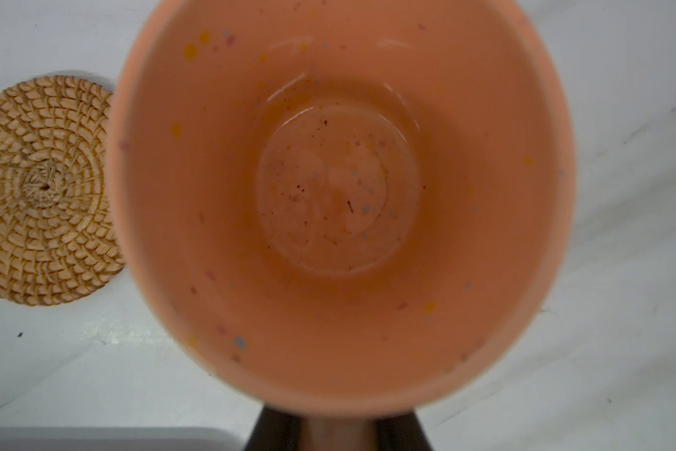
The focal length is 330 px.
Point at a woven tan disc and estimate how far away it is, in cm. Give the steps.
Location: (27, 213)
Opposite edges: (21, 83), (38, 304)
Span in pixels = √((38 − 21)² + (304 − 83)²) = 222 px
Actual span ≈ 10.4 cm
Distance from the camera = focal length × actual span ÷ span in pixels = 330 × 10.4 ÷ 222 = 15.5 cm
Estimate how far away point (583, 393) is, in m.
0.153
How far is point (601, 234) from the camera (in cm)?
15.9
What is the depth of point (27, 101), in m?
0.166
